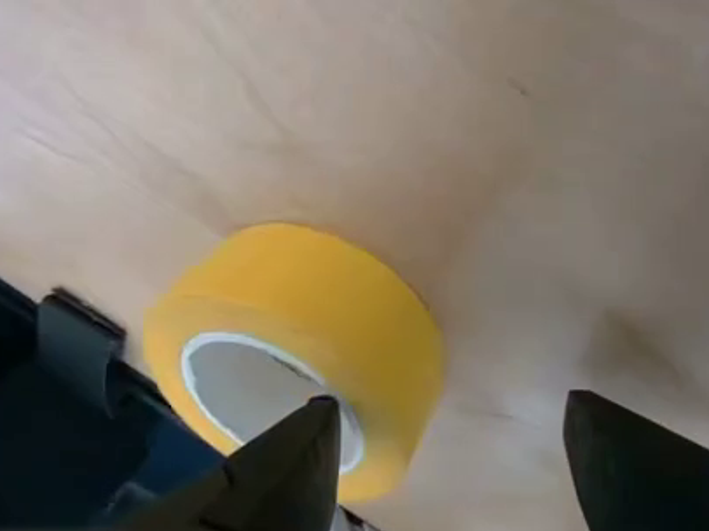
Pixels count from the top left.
Check whether the yellow tape roll located at column 287, row 322 sits less than 3 in away from the jaw tips. True or false?
Answer:
true
